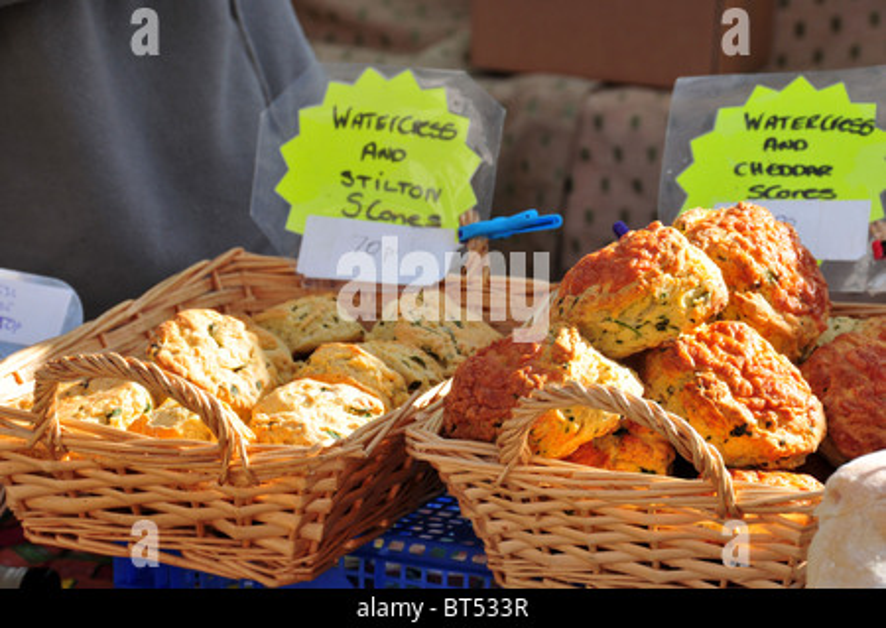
Whats the length of the white paper at <375, 251>
a) 111 millimetres b) 46 millimetres c) 71 millimetres
a
How long is the blue clothes peg at <508, 225>, as best you can tell?
a) 137 millimetres b) 70 millimetres
b
With the gripper opened to 30 millimetres, will the blue clothes peg at <508, 225> fit between the fingers?
a) Yes b) No
a
